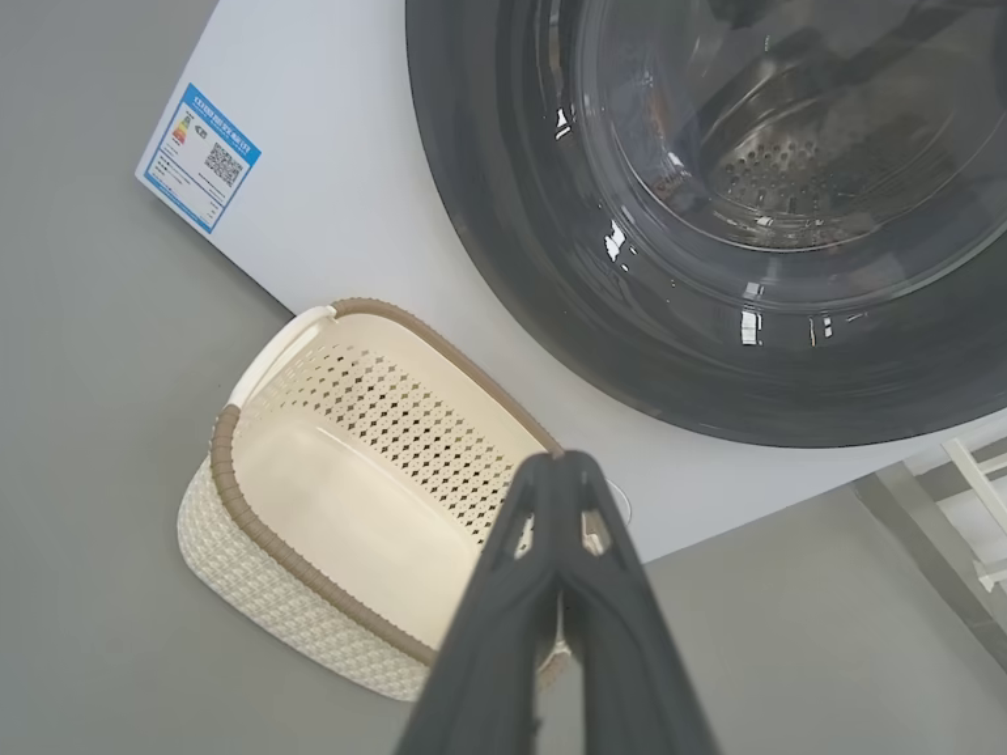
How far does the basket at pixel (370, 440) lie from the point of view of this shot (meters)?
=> 0.549 meters
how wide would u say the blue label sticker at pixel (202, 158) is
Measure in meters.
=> 0.065 meters
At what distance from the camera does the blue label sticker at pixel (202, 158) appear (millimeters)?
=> 473 millimeters
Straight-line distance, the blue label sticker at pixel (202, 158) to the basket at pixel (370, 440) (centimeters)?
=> 25.5 centimeters
